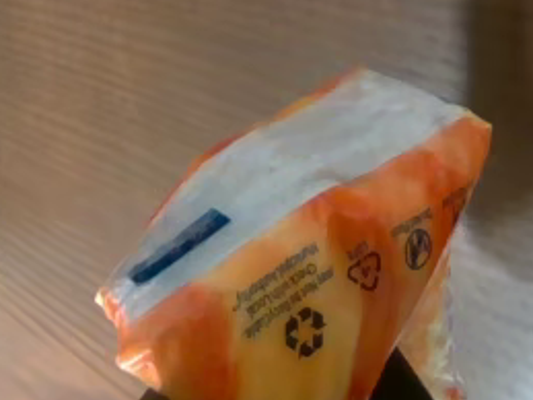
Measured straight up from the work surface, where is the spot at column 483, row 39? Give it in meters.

0.000 meters.

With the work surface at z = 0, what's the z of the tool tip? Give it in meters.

0.067 meters.

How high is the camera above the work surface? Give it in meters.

0.127 meters.

